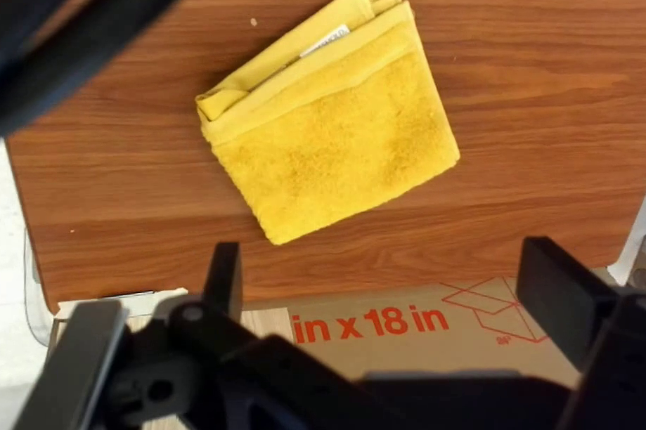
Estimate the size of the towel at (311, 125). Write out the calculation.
Real span: about 18.8 cm
Endpoints: (227, 171), (426, 64)
Span in pixels = sqrt((426 - 227)^2 + (171 - 64)^2) = 226 px
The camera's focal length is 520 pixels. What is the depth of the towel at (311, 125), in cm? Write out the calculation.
Depth = focal length * real span / span in pixels = 520 * 18.8 / 226 = 43.3 cm
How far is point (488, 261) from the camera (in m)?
0.580
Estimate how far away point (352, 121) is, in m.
0.435
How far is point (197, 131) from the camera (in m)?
0.436
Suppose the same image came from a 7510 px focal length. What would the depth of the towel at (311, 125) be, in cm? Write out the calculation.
Depth = focal length * real span / span in pixels = 7510 * 18.8 / 226 = 624.7 cm
